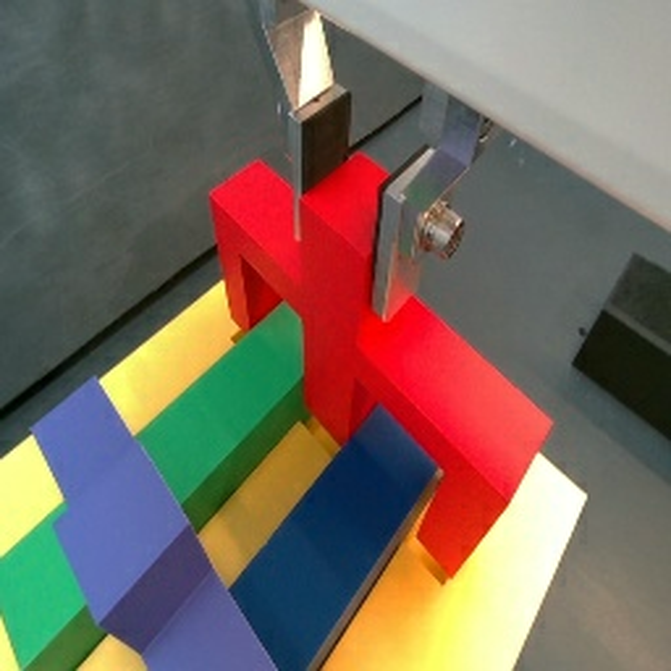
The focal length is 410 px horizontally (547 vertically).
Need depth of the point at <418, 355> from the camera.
about 15.1 centimetres
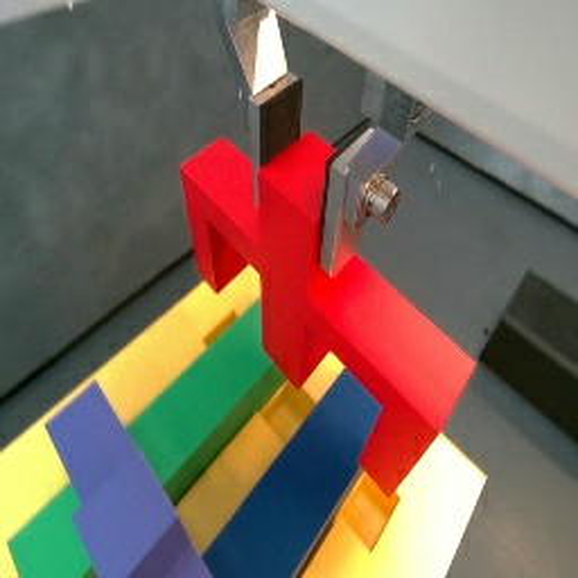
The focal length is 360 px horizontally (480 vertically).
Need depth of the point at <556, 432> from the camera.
about 30.3 centimetres
